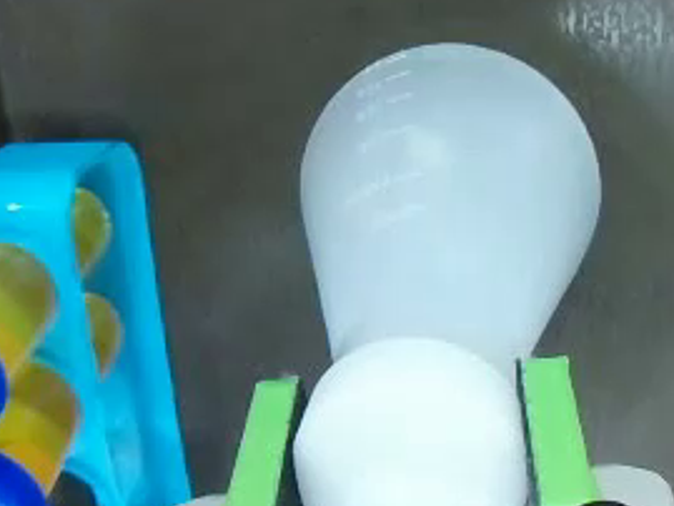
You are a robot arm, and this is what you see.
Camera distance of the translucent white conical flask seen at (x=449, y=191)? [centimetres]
~19.3 cm.
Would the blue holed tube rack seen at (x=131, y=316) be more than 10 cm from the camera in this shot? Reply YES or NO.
YES.
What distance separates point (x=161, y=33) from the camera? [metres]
~0.273 m.
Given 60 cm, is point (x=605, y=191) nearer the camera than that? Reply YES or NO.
YES.
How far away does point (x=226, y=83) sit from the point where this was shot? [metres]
~0.276 m.
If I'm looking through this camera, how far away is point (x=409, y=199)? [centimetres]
~19.3 cm.
